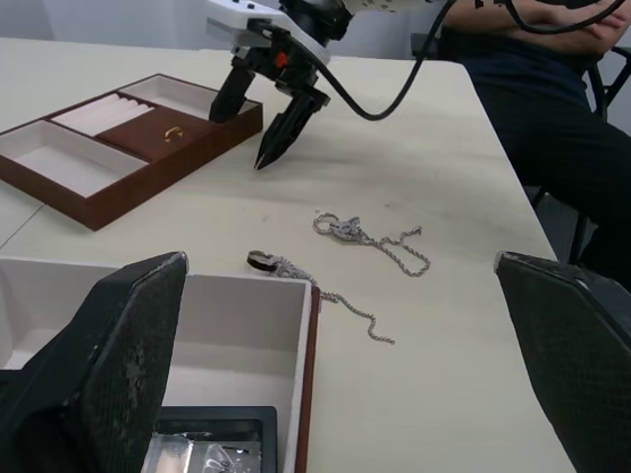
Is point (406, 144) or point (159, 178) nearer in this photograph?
point (159, 178)

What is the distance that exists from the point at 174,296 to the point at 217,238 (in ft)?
0.792

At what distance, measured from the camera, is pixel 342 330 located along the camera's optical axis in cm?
26.6

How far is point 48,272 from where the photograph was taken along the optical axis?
0.730 feet

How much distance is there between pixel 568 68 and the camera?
37.40 inches

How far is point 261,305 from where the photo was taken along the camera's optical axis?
223mm

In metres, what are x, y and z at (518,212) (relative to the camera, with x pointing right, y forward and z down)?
(0.165, 0.367, -0.019)

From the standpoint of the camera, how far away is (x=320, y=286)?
29.5cm

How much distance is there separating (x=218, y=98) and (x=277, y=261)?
0.188 meters

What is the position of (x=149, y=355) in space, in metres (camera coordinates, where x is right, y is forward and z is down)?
(-0.028, 0.076, 0.020)

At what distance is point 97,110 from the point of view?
442mm

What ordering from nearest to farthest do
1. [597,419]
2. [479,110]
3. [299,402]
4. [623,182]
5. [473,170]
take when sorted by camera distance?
1. [597,419]
2. [299,402]
3. [473,170]
4. [479,110]
5. [623,182]

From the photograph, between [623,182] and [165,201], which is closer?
[165,201]

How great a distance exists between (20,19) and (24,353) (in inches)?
34.30

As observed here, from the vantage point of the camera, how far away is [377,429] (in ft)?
0.722

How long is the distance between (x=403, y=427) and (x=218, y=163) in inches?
11.11

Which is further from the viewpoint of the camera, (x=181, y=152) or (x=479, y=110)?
(x=479, y=110)

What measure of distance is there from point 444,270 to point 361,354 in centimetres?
9.5

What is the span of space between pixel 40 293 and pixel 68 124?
25.0 cm

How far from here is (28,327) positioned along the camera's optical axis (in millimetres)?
236

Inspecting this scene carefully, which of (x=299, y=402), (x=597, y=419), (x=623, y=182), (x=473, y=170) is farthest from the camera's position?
(x=623, y=182)

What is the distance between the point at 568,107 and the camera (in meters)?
0.913

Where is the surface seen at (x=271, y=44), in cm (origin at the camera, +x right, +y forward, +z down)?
(-3.4, 34.9, -15.2)
